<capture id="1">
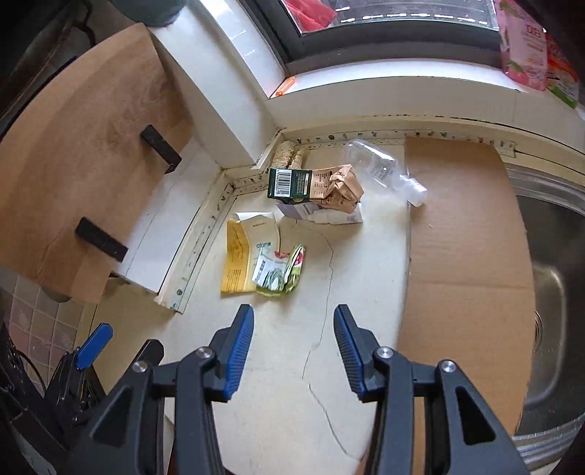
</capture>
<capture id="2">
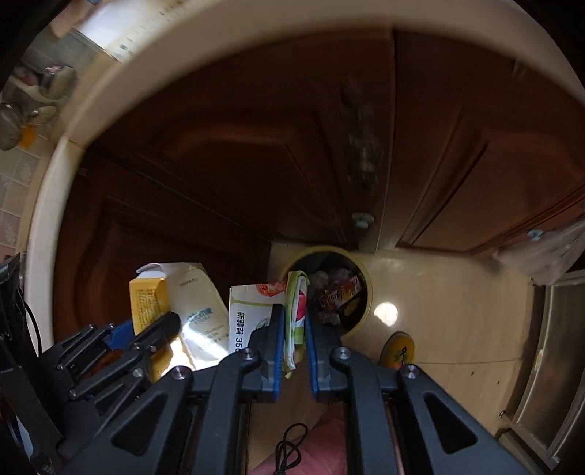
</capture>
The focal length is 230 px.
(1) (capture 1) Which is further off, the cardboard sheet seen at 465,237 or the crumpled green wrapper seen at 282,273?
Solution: The crumpled green wrapper.
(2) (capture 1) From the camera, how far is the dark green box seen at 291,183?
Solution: 258 millimeters.
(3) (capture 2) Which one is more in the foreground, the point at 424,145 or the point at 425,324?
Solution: The point at 424,145.
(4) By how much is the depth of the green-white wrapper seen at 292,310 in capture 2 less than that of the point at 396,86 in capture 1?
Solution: 130 millimeters.
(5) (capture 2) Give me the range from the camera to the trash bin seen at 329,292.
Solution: 673 millimeters.
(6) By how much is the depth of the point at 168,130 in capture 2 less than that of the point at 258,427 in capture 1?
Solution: 28 millimeters.
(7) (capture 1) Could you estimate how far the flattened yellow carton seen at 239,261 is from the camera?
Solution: 318 millimeters.
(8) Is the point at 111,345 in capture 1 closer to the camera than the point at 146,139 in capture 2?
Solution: No.
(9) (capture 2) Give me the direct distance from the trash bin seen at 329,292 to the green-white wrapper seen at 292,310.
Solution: 581 millimeters.
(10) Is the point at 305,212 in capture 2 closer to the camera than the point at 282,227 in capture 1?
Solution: No.
